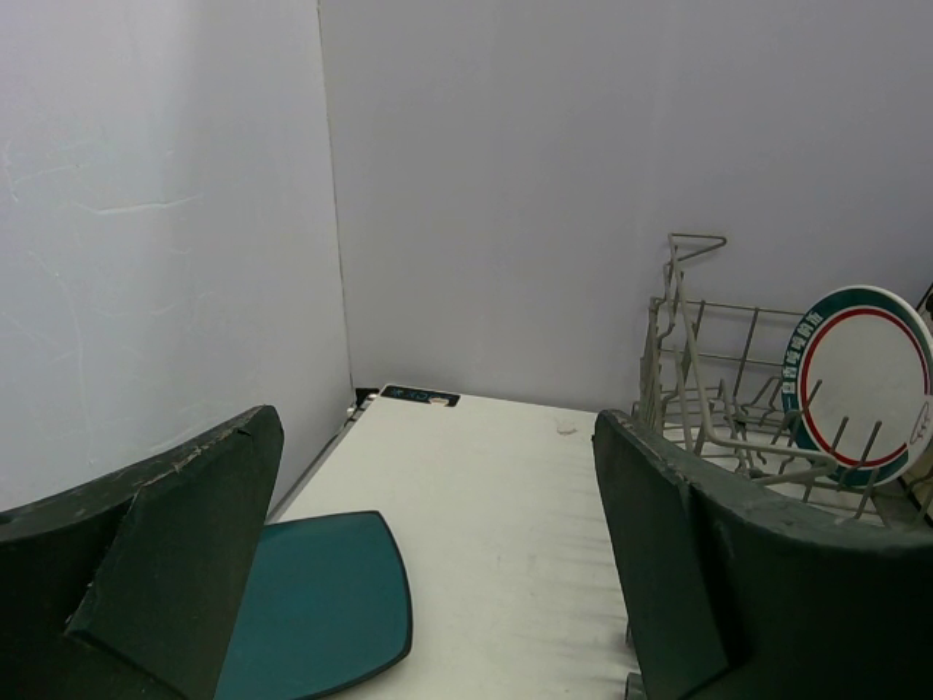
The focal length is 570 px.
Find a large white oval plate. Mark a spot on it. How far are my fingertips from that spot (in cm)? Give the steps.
Where the fingertips would meet: pixel (434, 420), depth ≈ 14.9 cm
Large white oval plate: pixel (863, 346), depth ≈ 56.8 cm
Ahead = object depth − fingertip depth = 56.8 − 14.9 = 41.9 cm
Right of the fingertips ≈ 41.5 cm
Down from the fingertips ≈ -2.6 cm
Distance = √(ahead² + right² + down²) = √(41.9² + 41.5² + (-2.6)²) = 59.0 cm
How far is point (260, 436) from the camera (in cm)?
13.5
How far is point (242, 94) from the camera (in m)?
0.52
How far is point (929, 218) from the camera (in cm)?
58.7
